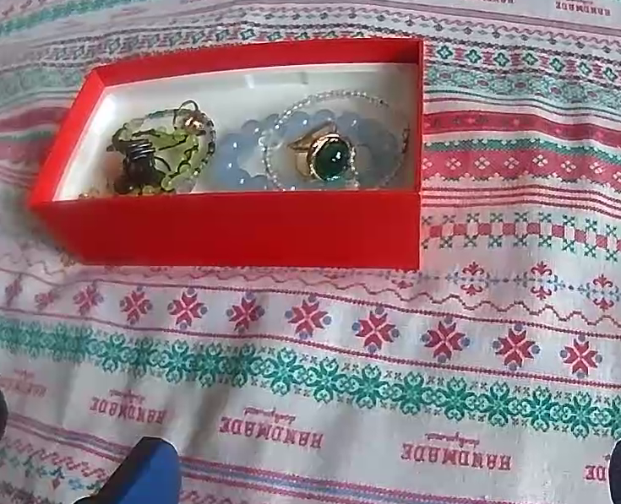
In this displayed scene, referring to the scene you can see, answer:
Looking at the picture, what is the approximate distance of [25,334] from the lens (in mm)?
240

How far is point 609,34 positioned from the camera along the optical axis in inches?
11.49

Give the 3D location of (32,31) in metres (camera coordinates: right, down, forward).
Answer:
(-0.273, -0.211, 0.418)

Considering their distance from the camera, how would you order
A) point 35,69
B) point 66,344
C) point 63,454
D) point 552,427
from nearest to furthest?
1. point 552,427
2. point 63,454
3. point 66,344
4. point 35,69

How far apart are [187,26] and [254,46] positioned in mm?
132

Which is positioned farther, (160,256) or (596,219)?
(160,256)

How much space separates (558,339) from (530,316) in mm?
16

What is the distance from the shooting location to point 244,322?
0.222 m

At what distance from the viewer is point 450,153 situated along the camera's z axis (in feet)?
0.841

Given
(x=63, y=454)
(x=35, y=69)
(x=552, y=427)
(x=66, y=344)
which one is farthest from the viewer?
(x=35, y=69)

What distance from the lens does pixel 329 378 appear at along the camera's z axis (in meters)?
0.205

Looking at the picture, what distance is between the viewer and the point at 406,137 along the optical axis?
209mm

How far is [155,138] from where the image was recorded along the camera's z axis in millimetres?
250

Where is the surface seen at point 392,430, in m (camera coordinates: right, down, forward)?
(0.030, 0.067, 0.187)

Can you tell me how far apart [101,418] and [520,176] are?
225 millimetres

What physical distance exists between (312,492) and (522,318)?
108 mm

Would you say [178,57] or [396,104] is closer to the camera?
[396,104]

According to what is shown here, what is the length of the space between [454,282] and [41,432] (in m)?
0.200

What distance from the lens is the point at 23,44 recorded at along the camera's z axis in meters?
0.392

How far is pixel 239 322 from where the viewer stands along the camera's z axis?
0.223 metres

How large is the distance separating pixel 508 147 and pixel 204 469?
20.6 cm

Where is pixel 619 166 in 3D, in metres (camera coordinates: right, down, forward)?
(0.154, -0.046, 0.229)

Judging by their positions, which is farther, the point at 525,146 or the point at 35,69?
the point at 35,69
